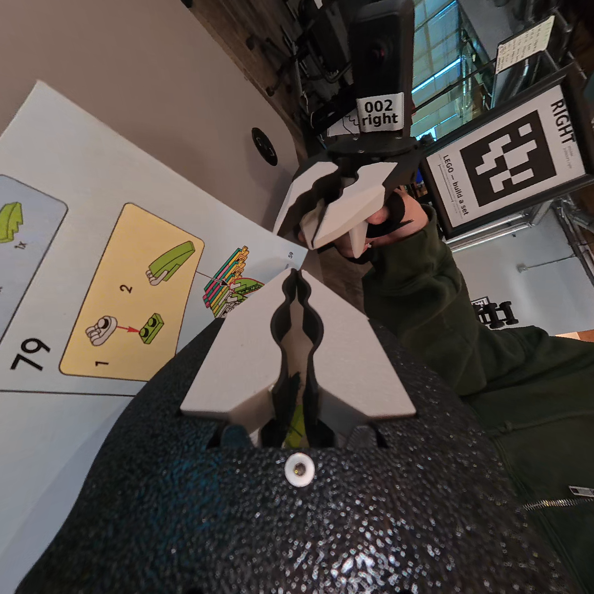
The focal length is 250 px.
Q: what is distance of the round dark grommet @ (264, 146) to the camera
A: 23 centimeters
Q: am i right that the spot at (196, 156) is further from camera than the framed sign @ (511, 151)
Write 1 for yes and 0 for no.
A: 0
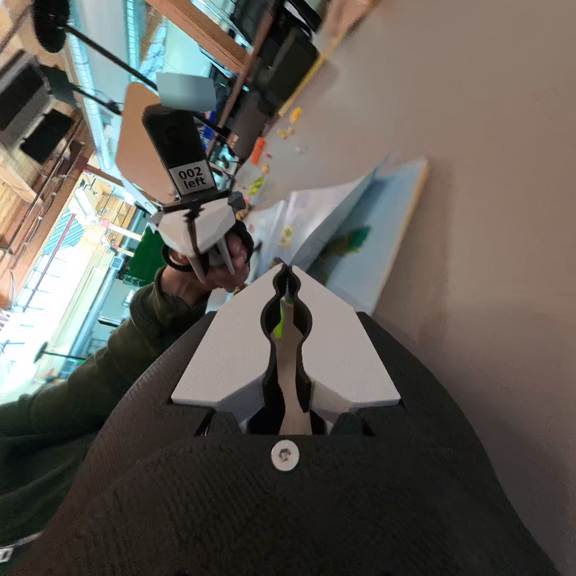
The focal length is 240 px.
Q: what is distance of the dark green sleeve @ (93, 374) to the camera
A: 38 centimeters
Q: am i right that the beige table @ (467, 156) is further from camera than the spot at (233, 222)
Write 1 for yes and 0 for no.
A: 0
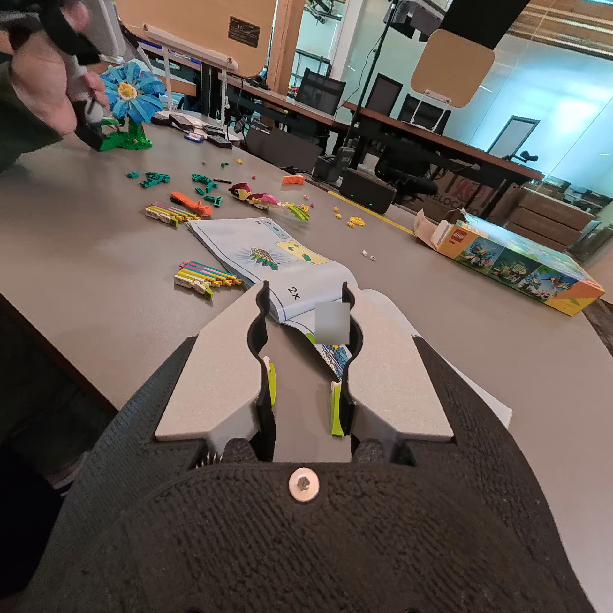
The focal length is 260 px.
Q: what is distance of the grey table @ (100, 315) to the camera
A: 19 centimeters
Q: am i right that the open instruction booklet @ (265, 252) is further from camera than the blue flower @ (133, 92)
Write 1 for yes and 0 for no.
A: 0
